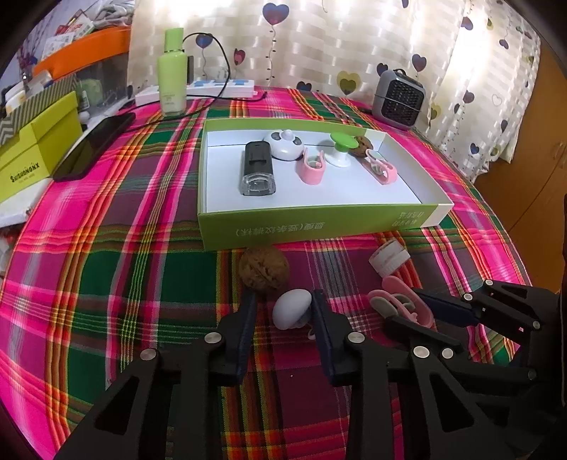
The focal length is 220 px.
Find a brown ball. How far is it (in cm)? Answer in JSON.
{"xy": [262, 267], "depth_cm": 11.7}
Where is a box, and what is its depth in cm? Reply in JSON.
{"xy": [290, 219], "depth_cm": 13.3}
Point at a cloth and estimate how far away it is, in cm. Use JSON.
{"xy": [111, 274], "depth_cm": 11.8}
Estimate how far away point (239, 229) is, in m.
0.13
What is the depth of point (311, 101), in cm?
39.8
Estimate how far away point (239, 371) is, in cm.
6.7
